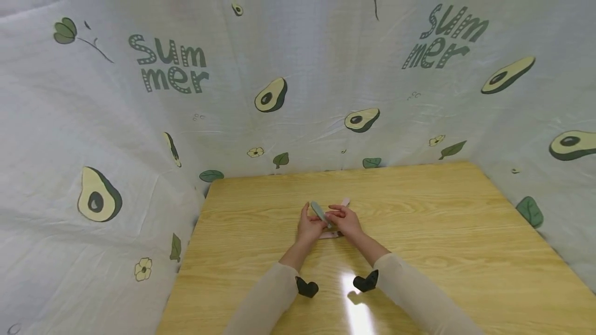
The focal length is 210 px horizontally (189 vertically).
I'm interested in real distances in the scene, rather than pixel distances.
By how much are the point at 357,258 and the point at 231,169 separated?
0.544 meters

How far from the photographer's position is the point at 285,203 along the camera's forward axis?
732mm

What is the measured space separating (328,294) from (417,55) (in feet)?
2.140

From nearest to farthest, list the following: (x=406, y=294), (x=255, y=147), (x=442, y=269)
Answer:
(x=406, y=294) < (x=442, y=269) < (x=255, y=147)

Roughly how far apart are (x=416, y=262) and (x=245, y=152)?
2.011 ft

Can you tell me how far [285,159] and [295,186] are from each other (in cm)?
11.9

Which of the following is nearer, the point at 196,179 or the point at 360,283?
the point at 360,283

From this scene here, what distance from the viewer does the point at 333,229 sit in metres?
0.607

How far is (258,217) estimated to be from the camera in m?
0.703

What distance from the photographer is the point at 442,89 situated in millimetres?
548

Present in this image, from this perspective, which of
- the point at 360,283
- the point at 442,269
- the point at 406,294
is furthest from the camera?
the point at 442,269

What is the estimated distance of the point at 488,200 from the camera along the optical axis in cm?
67.9

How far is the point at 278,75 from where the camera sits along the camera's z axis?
20.42 inches

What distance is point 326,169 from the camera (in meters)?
0.836

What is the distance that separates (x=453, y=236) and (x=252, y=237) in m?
0.578

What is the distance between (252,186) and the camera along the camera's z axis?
2.676 ft

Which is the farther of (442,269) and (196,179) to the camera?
(196,179)

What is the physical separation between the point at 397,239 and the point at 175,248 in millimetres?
613

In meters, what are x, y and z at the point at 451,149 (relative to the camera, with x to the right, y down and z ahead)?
(0.542, -0.070, 0.749)

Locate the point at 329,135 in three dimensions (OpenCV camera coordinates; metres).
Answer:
(0.103, -0.113, 0.679)

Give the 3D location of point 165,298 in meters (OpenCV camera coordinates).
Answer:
(-0.336, 0.369, 0.543)

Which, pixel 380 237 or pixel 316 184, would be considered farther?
pixel 316 184

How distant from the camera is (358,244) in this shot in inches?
19.82
